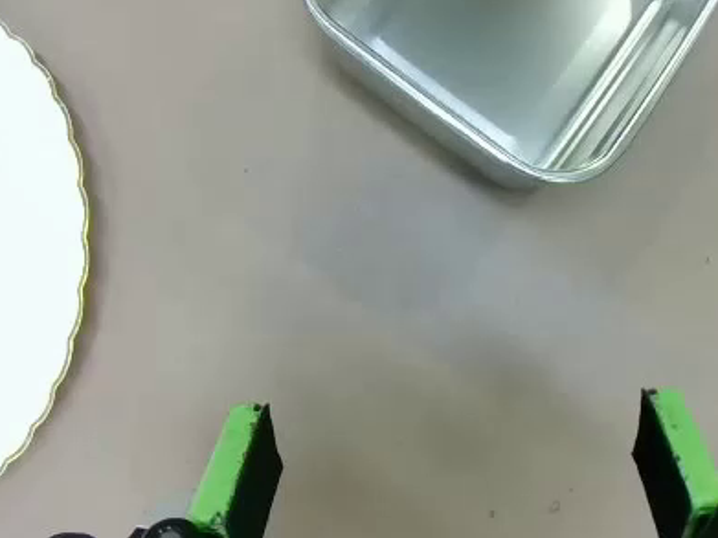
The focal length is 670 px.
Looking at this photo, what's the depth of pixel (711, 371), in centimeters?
About 25.4 cm.
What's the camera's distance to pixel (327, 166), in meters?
About 0.255 m.
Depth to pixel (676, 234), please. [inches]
About 10.1 in.
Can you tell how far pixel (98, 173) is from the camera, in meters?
About 0.251 m.
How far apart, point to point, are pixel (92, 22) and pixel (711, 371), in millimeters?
About 305 mm.
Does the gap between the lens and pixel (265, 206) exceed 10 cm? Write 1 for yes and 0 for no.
1
